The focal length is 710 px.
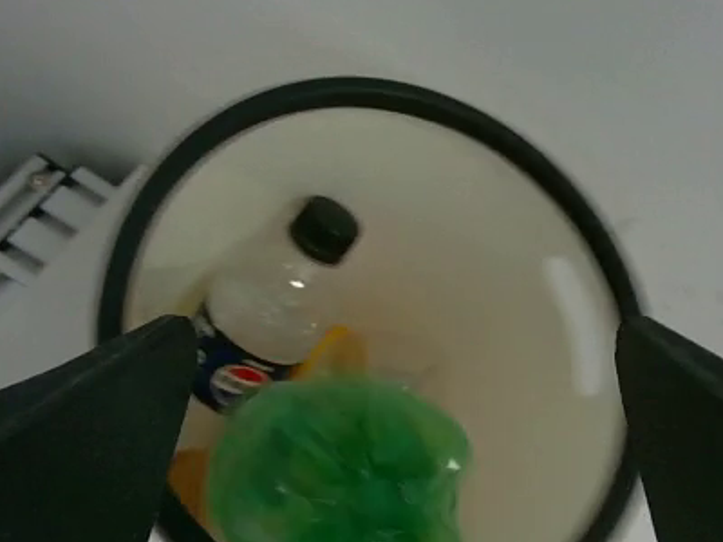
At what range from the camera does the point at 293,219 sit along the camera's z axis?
0.989 ft

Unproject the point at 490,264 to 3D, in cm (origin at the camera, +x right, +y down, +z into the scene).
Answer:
(5.7, -0.3, 30.5)

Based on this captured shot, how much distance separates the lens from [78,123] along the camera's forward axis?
486mm

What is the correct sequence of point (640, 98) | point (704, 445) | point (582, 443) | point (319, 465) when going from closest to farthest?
point (704, 445) < point (319, 465) < point (582, 443) < point (640, 98)

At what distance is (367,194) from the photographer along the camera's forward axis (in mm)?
303

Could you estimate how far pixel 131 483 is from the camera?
0.411ft

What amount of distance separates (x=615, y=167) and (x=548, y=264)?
65mm

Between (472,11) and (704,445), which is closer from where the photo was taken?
(704,445)

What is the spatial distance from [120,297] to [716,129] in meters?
0.232

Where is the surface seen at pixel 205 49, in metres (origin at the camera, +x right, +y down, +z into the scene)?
(-0.081, -0.116, 0.376)

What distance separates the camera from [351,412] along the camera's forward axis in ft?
0.695

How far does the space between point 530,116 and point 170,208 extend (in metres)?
0.167

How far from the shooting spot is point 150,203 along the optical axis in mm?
224

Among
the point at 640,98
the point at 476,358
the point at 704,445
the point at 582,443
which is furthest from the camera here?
the point at 476,358

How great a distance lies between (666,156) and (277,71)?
0.195 m

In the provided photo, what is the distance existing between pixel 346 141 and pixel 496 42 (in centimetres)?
7.9

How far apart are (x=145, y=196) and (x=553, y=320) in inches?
6.43

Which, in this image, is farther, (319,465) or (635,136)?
(635,136)

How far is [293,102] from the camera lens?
255 mm

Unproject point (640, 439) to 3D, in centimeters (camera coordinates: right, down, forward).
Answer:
(5.3, 3.2, 13.1)

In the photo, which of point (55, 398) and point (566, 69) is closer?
point (55, 398)

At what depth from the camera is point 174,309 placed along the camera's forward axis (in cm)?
24.2

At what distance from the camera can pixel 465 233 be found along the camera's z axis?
1.000 ft
